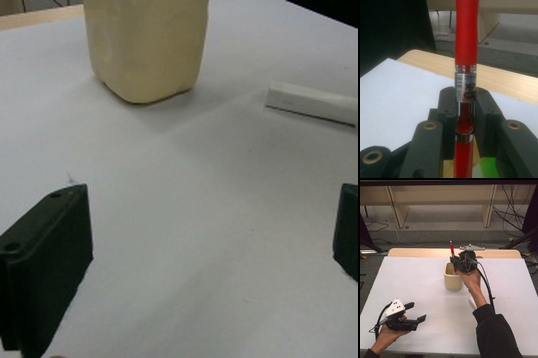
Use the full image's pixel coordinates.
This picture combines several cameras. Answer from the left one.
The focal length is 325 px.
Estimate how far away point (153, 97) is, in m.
0.28
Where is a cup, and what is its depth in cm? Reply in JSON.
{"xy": [146, 45], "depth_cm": 24.0}
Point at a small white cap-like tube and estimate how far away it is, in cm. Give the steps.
Location: (318, 103)
Edges: (313, 117), (319, 89)
Size in pixels = sqrt((319 - 313)^2 + (117 - 89)^2) = 29 px
Real size: about 2.6 cm
Distance from the camera = focal length * real size / size in pixels = 325 * 2.6 / 29 = 29.1 cm
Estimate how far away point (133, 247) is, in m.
0.19
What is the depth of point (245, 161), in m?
0.25
